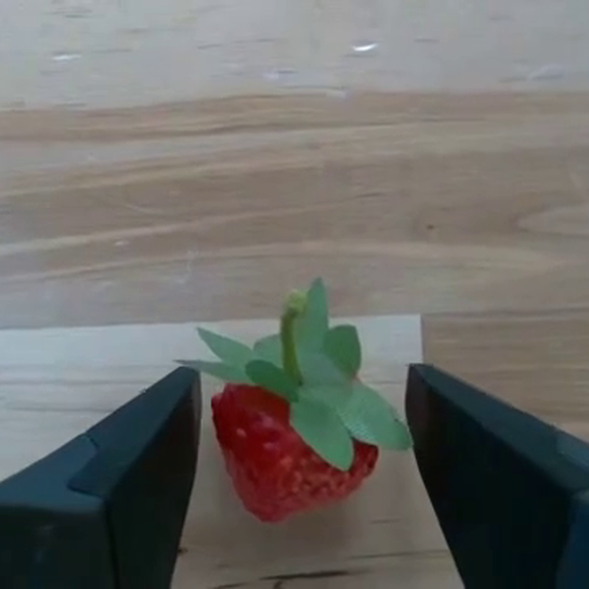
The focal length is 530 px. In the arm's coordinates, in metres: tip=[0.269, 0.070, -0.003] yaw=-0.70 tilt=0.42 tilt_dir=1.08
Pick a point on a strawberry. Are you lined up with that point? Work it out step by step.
Strawberry: at (283, 450)
Going straight down, the gripper lands at: (312, 389)
Error right in the picture ≈ -0.005 m
Error up in the picture ≈ -0.010 m
Picture right, in the arm's axes = (cos(yaw), sin(yaw)) = (cos(-0.70), sin(-0.70)) = (0.765, -0.644)
Picture up, in the arm's axes = (-sin(yaw), cos(yaw)) = (0.644, 0.765)
Move = error right * picture right + error up * picture up = -0.005 * (0.765, -0.644) + (-0.010) * (0.644, 0.765) = (-0.010, -0.004) m
Target = tip + move = (0.269, 0.070) + (-0.010, -0.004) = (0.259, 0.066) m
Distance to move = sqrt((-0.010)^2 + (-0.004)^2) = 0.011 m
Lined up (within 0.02 m)? 0.011 < 0.02, so yes
